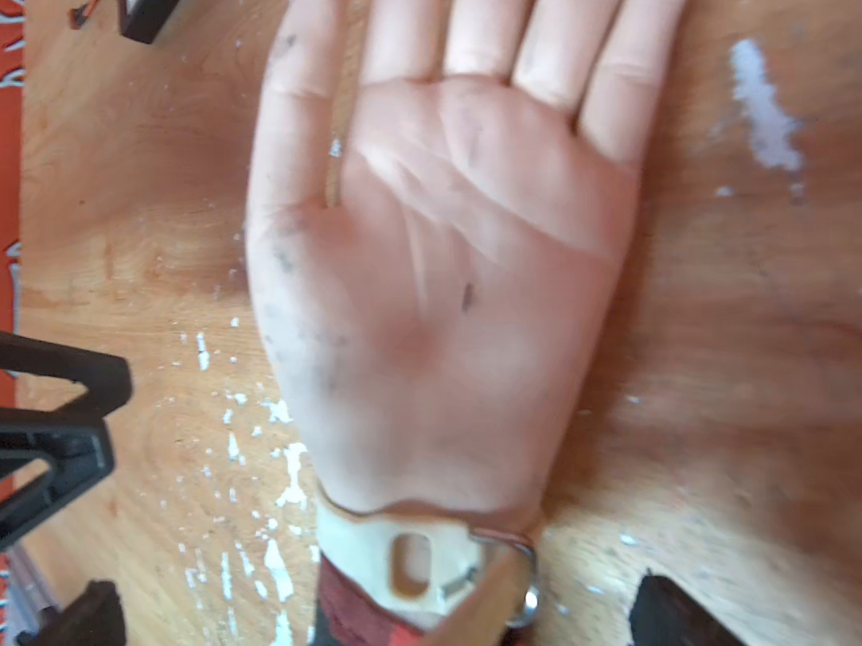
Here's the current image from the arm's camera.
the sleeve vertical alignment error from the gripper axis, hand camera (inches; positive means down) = 1.5
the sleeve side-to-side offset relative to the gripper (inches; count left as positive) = 0.2
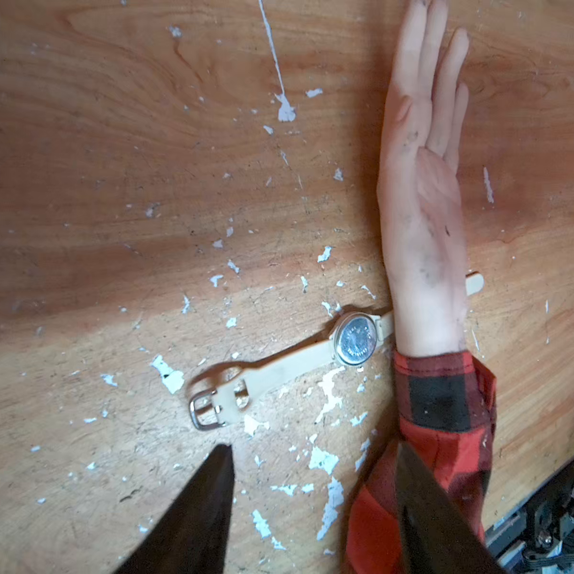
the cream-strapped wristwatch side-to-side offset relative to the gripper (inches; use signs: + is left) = -1.2
